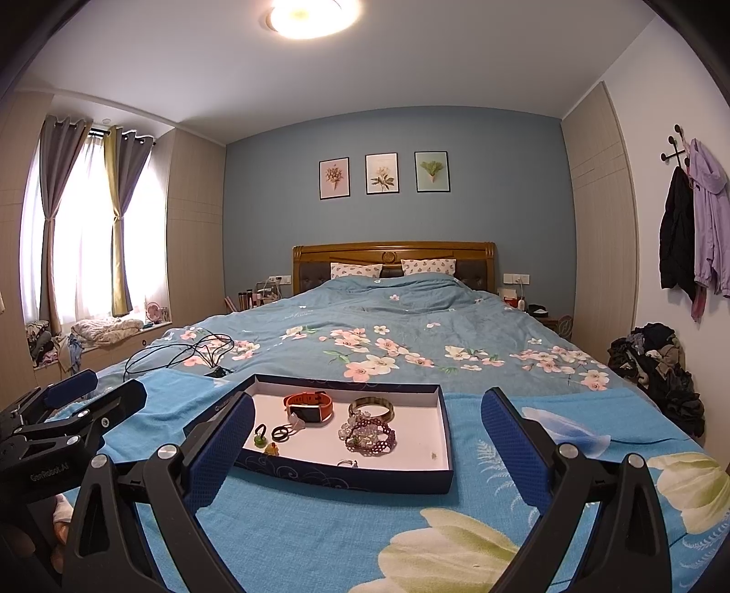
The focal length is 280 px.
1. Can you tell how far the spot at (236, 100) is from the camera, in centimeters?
The spot at (236, 100) sits about 170.2 centimeters away.
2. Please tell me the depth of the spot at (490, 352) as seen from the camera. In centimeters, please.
Maybe 87.6 centimeters.
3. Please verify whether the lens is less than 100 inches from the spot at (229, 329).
yes
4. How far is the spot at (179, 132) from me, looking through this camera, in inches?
The spot at (179, 132) sits about 72.1 inches away.
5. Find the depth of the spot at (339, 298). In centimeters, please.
183.4 centimeters, roughly.
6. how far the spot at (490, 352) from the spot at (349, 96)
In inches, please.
My estimate is 94.3 inches.
